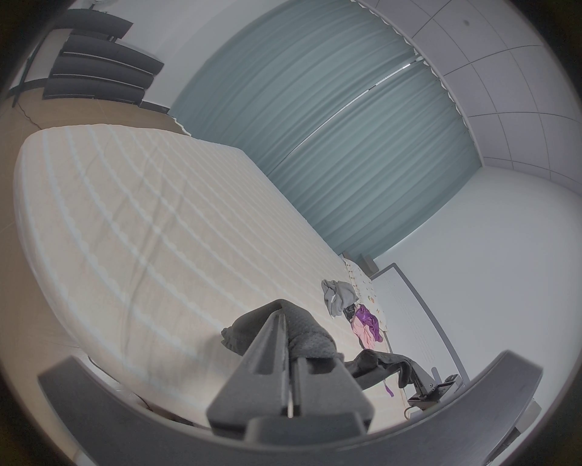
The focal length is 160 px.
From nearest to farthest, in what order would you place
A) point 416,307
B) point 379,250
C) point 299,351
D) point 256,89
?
1. point 299,351
2. point 416,307
3. point 256,89
4. point 379,250

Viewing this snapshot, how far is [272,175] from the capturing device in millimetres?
1668

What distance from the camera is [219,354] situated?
0.230 m

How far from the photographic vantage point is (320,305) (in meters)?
0.648

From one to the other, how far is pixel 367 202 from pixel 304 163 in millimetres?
840

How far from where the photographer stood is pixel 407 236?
175.2 centimetres

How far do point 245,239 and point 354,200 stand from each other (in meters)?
1.503

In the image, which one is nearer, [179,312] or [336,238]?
[179,312]

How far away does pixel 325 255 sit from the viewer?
122.4cm

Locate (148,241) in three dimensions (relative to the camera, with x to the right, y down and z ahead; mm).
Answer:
(-288, 16, 250)

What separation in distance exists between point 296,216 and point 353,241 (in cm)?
99.1

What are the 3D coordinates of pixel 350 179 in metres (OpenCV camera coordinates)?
(0.651, -0.584, 1.599)

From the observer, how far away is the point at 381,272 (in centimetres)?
164.8

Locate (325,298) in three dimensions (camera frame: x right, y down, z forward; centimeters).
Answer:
(16.6, 31.1, 71.1)

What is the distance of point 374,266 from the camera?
1.800 meters

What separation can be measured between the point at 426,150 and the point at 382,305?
5.900ft

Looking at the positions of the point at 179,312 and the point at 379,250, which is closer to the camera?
the point at 179,312

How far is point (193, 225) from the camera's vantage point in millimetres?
379

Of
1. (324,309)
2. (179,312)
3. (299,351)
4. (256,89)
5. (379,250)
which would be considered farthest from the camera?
(379,250)

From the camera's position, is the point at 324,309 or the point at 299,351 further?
the point at 324,309

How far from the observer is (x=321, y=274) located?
889mm

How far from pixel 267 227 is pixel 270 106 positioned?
145.8 centimetres

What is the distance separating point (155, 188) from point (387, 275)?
78.18 inches
